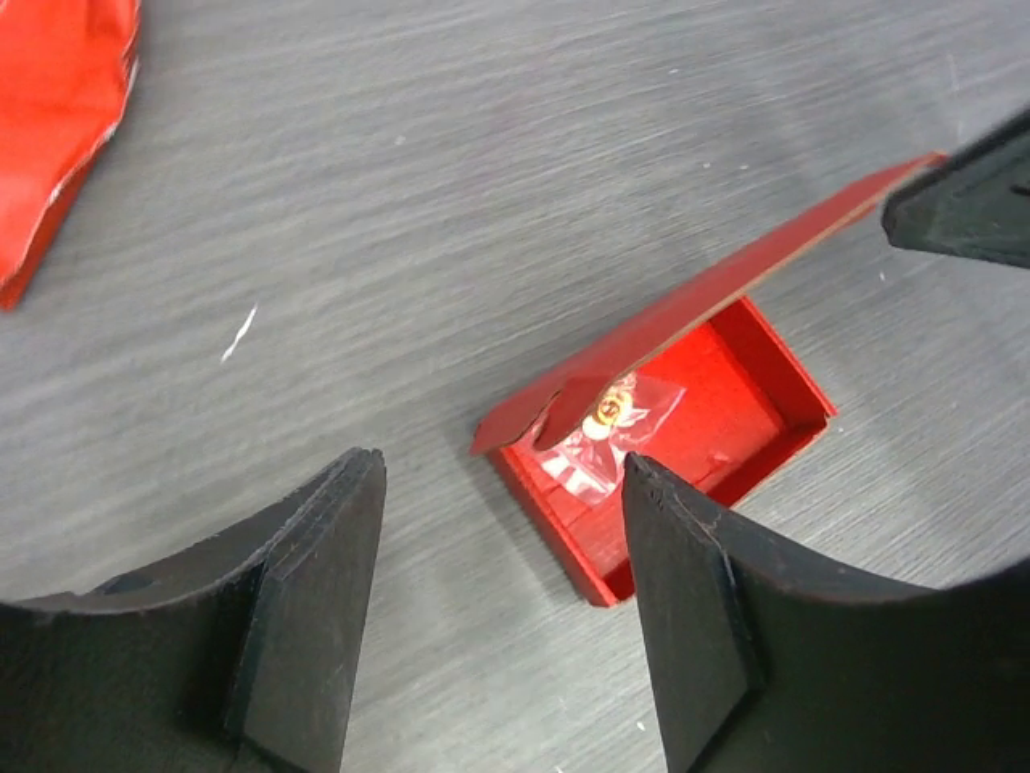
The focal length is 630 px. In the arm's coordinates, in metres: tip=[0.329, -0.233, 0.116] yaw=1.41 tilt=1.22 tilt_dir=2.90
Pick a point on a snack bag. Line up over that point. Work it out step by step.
Snack bag: at (57, 113)
Where the gripper would land: (451, 521)
Offset right in the picture: about -0.157 m
Offset up in the picture: about 0.145 m
Picture right, in the arm's axes = (cos(yaw), sin(yaw)) = (cos(1.41), sin(1.41)) = (0.160, 0.987)
Picture up, in the arm's axes = (-sin(yaw), cos(yaw)) = (-0.987, 0.160)
Move = offset right * picture right + offset up * picture up = -0.157 * (0.160, 0.987) + 0.145 * (-0.987, 0.160) = (-0.168, -0.132) m
New position = tip + move = (0.329, -0.233) + (-0.168, -0.132) = (0.161, -0.365) m
Length of the move = sqrt((-0.168)^2 + (-0.132)^2) = 0.214 m
Lined up before the move (within 0.02 m)? 0.214 >= 0.02, so no
